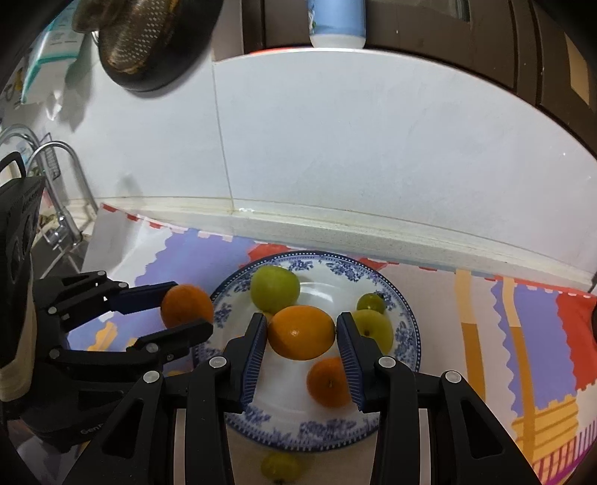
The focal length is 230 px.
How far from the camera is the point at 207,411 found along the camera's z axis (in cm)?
5.1

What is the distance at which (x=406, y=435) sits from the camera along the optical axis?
1.63 inches

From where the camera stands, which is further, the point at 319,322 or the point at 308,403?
the point at 308,403

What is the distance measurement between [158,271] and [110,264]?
0.118 meters

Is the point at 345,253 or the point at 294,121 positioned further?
the point at 345,253

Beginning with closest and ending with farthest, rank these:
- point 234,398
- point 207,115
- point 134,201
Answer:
point 234,398
point 207,115
point 134,201

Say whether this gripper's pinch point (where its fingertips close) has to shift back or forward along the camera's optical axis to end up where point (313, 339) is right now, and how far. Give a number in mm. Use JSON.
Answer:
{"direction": "back", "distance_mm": 21}

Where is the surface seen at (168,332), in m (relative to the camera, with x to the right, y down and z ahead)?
(-0.079, 0.045, 0.115)

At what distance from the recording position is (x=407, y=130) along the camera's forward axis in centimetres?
18.4

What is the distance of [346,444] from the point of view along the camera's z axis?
0.128m

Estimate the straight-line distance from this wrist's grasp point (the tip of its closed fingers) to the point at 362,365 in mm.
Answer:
58

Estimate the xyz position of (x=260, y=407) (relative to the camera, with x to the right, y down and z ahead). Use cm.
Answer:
(-3.4, 12.3, 15.7)

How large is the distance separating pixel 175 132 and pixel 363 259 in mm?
301

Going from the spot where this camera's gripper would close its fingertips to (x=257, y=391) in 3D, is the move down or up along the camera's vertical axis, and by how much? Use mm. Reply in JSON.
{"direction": "down", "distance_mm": 78}

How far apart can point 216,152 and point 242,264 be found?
149 millimetres

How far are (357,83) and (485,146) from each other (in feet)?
0.480

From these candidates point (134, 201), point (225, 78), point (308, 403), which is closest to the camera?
point (308, 403)

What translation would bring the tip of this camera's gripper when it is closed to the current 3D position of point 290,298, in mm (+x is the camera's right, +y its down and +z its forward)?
(-12, 2, 82)

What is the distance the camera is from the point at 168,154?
10.56 inches

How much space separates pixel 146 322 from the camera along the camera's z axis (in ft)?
0.725

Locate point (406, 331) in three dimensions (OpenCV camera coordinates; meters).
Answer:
(0.102, 0.073, 0.201)

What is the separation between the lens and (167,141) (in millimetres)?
254

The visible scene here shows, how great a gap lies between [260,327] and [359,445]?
13.8 centimetres

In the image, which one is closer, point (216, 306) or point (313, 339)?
point (313, 339)

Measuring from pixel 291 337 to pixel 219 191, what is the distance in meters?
0.252

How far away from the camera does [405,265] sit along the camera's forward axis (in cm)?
26.6

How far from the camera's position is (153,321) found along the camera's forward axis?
223mm
